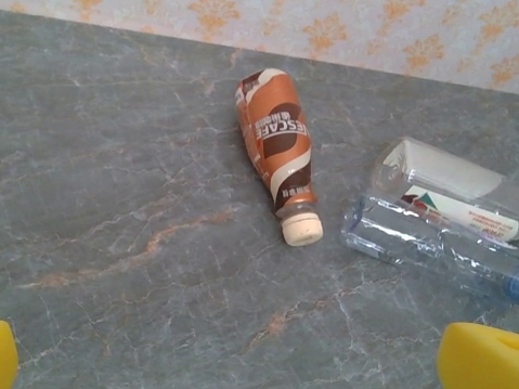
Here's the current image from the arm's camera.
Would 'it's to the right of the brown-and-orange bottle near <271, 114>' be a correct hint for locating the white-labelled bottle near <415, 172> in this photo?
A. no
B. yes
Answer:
B
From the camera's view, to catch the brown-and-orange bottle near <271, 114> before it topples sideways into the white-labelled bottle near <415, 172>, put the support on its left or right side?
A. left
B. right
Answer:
B
